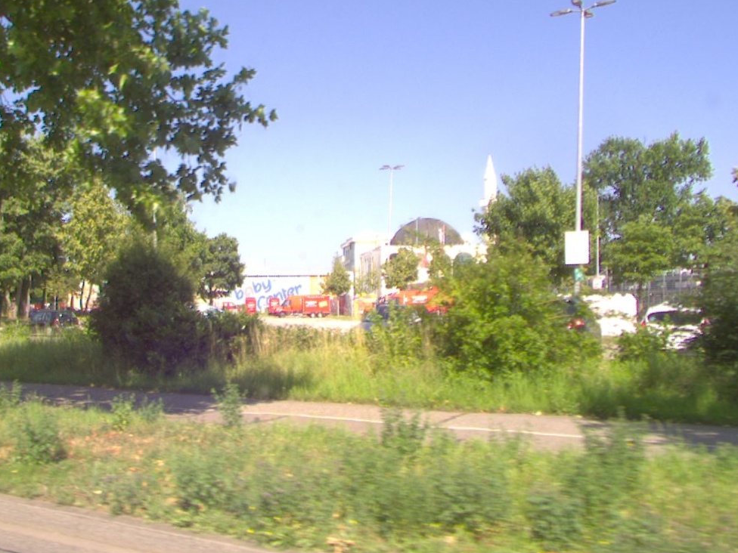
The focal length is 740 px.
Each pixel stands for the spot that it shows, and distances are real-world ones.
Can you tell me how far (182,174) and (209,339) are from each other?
21.2 feet

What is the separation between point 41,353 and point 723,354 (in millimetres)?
14409

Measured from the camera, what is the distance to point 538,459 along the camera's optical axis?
6.97 metres

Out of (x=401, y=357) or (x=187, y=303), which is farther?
(x=187, y=303)

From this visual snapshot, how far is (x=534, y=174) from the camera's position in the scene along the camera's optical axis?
3397 cm

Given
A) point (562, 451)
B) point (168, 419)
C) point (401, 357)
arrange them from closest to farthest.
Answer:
1. point (562, 451)
2. point (168, 419)
3. point (401, 357)

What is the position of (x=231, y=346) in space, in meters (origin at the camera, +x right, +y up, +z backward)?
(-3.03, -1.48, -16.06)

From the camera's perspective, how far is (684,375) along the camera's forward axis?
1233cm

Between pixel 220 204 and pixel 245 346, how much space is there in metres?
5.53

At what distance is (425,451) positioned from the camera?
265 inches

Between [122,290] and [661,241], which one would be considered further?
[661,241]

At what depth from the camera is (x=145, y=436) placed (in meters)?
7.61

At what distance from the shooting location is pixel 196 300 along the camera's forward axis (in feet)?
60.1

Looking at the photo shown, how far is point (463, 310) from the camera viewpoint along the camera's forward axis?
13.4 metres

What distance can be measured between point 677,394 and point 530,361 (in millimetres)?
2331

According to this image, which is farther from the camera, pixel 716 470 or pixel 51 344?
pixel 51 344

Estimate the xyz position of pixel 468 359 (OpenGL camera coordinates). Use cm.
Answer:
(165, -139, -1314)

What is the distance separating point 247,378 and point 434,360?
139 inches

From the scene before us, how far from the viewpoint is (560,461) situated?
696cm

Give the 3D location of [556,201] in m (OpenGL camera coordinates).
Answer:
(7.91, 3.08, -34.41)

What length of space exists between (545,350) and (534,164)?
22110 mm

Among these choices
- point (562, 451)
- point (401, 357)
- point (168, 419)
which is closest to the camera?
point (562, 451)

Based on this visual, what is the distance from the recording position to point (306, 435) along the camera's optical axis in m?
8.30
